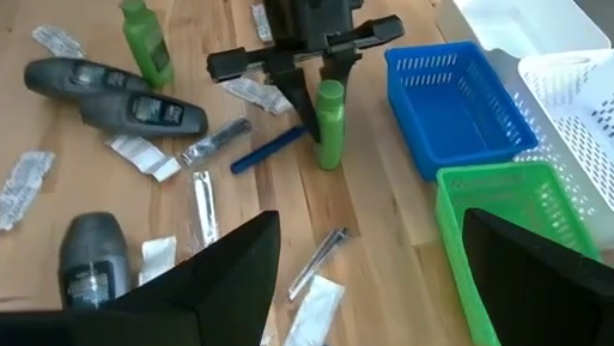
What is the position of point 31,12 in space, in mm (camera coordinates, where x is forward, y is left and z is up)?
(509, 346, 203)

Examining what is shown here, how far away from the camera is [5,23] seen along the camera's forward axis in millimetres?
496

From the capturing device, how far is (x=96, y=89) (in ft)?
1.306

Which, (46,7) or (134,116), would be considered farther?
(46,7)

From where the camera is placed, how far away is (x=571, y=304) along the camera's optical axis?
0.061 metres

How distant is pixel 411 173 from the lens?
397 mm

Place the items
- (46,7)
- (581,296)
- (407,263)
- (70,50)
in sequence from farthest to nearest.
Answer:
(46,7) → (70,50) → (407,263) → (581,296)

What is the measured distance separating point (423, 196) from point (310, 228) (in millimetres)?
117

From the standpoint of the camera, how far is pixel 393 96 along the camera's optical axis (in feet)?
1.379

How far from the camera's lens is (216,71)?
324 mm

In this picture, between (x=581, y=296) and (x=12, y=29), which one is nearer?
(x=581, y=296)

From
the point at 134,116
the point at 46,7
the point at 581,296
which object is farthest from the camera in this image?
the point at 46,7

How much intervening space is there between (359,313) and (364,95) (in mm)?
247

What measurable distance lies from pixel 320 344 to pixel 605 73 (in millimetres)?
414

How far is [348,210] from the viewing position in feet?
1.225

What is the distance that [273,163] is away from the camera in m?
0.399

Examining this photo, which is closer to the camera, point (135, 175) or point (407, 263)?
point (407, 263)

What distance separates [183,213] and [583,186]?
0.349m

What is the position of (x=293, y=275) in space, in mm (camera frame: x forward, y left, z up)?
(339, 10, -88)

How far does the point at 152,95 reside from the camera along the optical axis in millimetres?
395

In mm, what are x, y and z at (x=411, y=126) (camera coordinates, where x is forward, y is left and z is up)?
(374, -103, 46)

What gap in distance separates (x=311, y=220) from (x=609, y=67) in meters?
0.366

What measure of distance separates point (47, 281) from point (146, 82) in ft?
0.703
